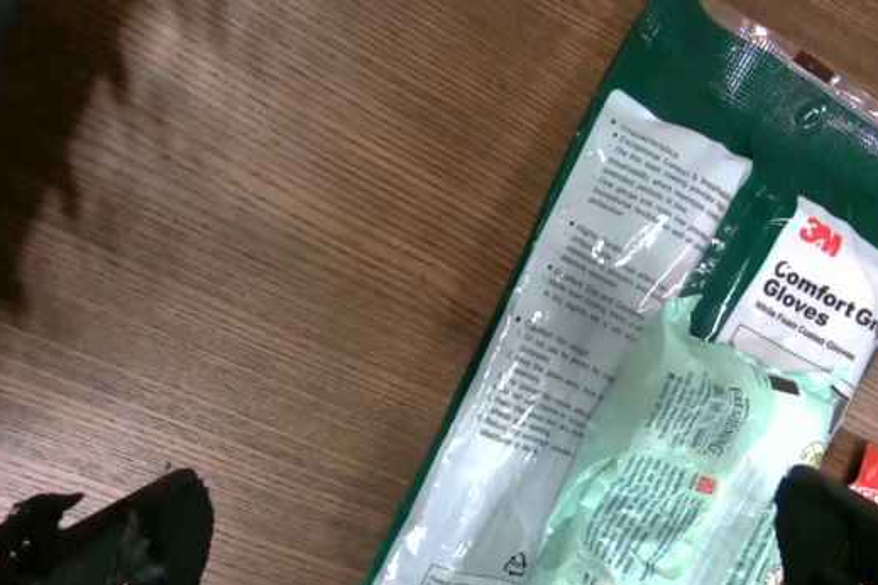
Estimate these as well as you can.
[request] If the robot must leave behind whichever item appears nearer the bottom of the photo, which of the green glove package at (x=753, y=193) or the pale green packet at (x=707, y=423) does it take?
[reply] the green glove package
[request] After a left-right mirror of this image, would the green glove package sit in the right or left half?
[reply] left
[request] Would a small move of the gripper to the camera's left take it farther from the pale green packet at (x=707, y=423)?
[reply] yes
